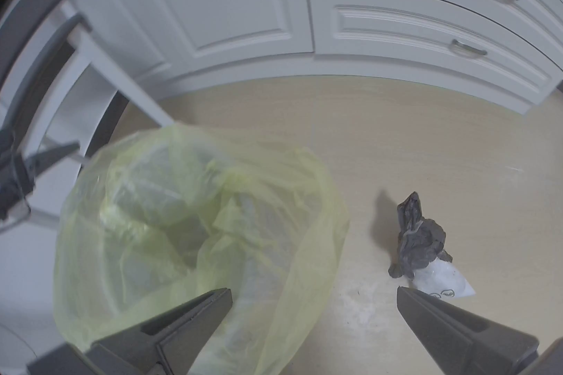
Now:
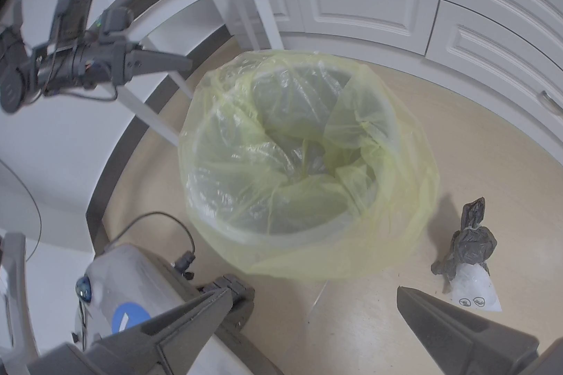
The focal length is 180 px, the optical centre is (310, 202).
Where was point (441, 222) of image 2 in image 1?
[383, 223]
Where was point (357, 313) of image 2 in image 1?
[333, 341]
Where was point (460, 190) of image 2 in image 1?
[393, 181]
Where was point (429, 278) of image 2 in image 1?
[392, 282]
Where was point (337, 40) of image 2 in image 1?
[224, 67]
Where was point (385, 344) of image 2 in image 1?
[373, 357]
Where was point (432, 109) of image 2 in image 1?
[339, 104]
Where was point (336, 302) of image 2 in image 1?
[309, 339]
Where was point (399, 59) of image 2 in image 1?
[291, 64]
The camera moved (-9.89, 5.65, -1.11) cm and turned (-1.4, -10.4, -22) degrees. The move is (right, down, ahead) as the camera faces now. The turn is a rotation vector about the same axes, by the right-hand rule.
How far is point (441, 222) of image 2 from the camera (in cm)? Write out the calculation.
Same point in image 1: (383, 223)
Lens distortion: too large to triangulate
Depth: about 33.7 cm
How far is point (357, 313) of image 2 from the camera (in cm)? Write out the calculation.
Same point in image 1: (333, 341)
Lens distortion: too large to triangulate
Depth: about 31.5 cm
